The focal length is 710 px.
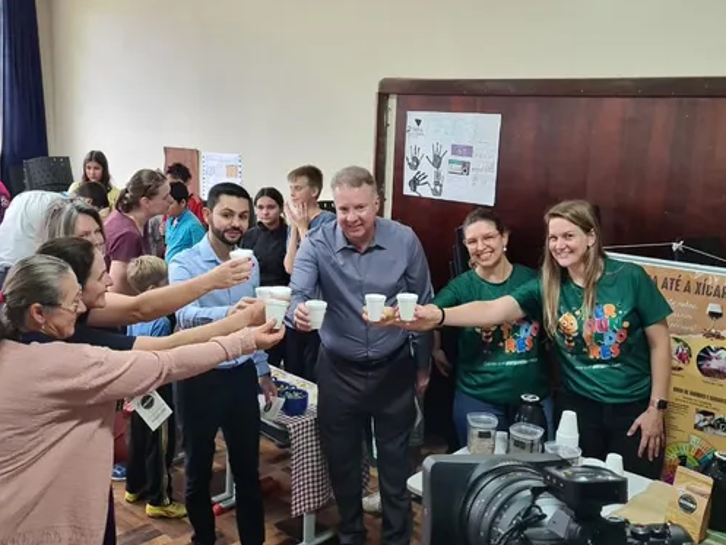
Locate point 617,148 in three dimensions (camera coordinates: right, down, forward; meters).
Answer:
(1.21, -0.59, 3.43)

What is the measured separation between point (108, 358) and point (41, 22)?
24.6ft

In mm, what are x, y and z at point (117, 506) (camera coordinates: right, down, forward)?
(-1168, 1112, 3308)

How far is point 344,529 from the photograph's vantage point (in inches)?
112

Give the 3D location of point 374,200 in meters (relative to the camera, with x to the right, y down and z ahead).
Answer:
(0.04, -0.26, 2.61)

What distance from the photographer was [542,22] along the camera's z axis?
3656mm

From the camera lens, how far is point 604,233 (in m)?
3.48

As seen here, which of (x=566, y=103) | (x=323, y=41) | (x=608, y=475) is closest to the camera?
(x=608, y=475)

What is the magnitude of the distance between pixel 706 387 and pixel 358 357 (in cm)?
134

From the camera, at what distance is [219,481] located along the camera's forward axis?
3609mm

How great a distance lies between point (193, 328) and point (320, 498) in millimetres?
982

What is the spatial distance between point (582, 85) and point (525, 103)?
1.03ft

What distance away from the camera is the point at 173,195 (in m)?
4.14

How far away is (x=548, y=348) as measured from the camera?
2.78 meters

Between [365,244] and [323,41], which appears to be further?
[323,41]

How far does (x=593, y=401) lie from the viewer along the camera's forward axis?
2469 millimetres

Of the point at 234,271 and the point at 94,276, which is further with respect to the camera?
the point at 234,271

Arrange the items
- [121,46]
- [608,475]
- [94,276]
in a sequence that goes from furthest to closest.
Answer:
[121,46] → [94,276] → [608,475]

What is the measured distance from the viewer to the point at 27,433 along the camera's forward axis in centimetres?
155

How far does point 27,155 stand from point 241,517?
645 cm

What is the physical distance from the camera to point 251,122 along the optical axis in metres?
5.37

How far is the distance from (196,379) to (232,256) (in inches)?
18.1

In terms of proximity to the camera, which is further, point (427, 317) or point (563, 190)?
point (563, 190)
